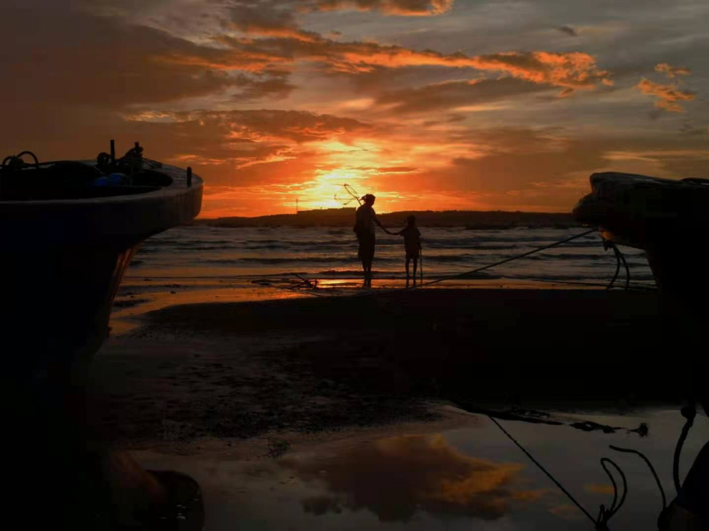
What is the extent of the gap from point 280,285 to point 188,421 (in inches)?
617

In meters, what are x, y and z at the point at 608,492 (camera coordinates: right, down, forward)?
(1.69, 1.51, 5.21)

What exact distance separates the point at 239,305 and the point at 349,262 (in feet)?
66.8

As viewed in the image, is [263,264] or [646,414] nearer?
[646,414]

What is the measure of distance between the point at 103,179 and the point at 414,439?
13.8ft

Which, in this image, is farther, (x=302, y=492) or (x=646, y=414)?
(x=646, y=414)

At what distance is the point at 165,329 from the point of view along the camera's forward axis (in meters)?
13.0

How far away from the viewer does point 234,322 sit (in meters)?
13.7

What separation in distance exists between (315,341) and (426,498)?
256 inches

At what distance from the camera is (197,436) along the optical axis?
6.50m

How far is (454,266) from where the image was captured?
33344 millimetres

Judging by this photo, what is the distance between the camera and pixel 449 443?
6.33m

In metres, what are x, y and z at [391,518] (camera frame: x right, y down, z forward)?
(0.23, 1.53, 4.71)

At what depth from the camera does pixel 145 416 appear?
23.4ft

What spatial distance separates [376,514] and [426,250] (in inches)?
1669

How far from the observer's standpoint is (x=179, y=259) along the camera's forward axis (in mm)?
35719

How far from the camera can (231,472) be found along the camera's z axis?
5562mm

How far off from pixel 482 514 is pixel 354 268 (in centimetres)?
2692

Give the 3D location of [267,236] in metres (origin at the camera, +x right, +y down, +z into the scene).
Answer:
(-7.35, -2.46, 66.06)

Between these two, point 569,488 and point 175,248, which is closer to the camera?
point 569,488

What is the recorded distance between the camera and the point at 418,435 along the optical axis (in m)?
6.56

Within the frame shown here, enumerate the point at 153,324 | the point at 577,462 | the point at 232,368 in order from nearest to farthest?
the point at 577,462 → the point at 232,368 → the point at 153,324

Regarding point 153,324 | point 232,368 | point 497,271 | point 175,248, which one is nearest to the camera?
point 232,368
